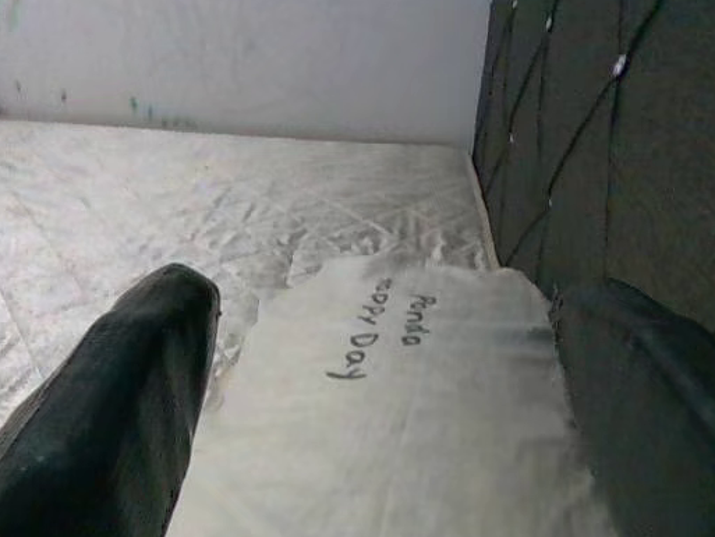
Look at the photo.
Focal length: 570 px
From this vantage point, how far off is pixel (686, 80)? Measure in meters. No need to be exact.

0.36 meters

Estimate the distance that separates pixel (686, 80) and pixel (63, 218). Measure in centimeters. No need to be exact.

94 centimeters

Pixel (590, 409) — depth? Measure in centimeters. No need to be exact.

9 centimeters

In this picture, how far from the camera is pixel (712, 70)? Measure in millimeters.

333 millimeters

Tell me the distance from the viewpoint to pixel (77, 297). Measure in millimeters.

768 millimeters

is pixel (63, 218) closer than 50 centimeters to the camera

nope

